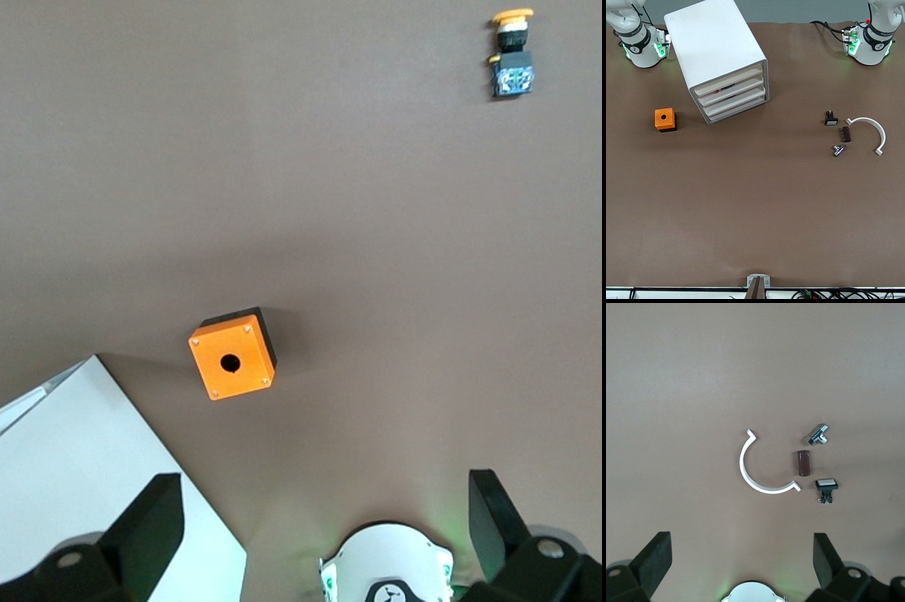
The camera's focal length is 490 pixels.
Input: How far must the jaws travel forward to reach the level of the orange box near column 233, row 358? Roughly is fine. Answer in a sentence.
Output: The axial distance from the jaws to the orange box near column 233, row 358 is 15 inches.
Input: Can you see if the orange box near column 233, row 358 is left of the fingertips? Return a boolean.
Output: True
